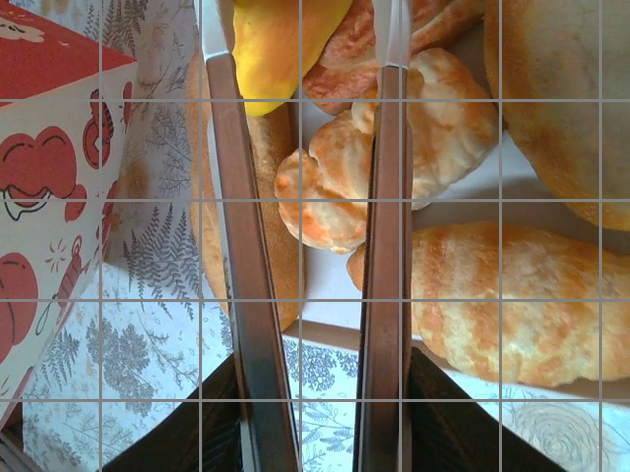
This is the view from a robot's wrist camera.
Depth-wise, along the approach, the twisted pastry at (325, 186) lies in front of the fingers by 103 millimetres.
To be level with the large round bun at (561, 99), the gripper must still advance 53 millimetres.
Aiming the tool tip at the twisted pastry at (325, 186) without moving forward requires 2 millimetres to the right and 12 millimetres up.
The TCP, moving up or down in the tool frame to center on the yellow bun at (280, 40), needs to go 74 millimetres up.
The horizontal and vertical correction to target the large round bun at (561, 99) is 73 millimetres to the right and 58 millimetres up.
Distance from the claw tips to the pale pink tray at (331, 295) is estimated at 139 millimetres.
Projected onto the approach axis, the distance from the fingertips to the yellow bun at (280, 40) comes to 109 millimetres.
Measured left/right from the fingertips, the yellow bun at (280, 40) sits 17 millimetres to the left.
